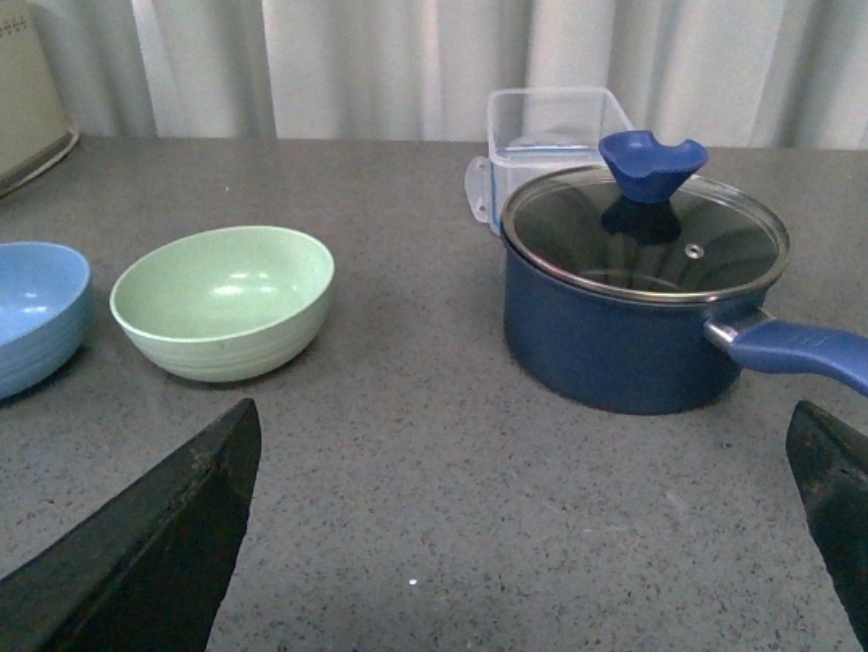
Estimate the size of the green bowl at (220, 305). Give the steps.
Physical size ≈ 12.7 cm
Edge pixels: (110, 304), (329, 304)
Size in the image = 329 − 110 = 219 px
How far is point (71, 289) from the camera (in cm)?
42.7
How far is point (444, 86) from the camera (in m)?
0.730
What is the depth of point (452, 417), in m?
0.371
